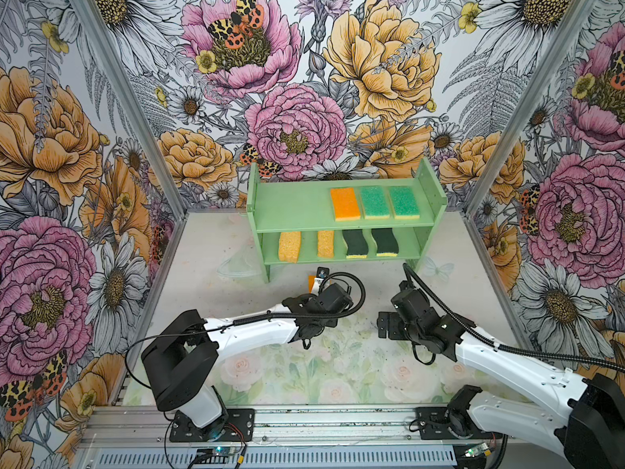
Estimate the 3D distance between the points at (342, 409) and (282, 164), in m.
0.814
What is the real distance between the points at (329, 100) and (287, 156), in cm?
24.7
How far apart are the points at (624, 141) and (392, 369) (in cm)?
75.8
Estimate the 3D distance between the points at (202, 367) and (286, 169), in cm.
84.1
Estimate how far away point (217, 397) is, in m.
0.631
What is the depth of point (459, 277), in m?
1.039
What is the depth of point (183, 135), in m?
1.031
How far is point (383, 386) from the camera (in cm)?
81.4
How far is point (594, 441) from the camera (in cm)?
39.8
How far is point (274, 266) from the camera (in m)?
1.070
